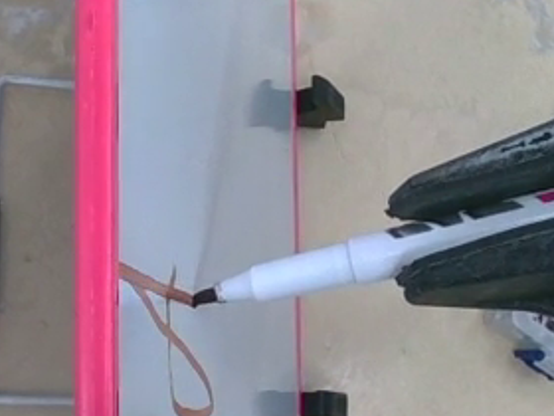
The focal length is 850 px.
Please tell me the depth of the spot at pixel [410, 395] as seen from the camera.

Close to 45 centimeters.

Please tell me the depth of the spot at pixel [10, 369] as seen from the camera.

Close to 37 centimeters.

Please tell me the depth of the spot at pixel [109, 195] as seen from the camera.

Close to 12 centimeters.

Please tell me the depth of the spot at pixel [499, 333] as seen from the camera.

Close to 48 centimeters.

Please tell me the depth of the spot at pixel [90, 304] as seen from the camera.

Close to 12 centimeters.

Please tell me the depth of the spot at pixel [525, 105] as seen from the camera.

Close to 51 centimeters.

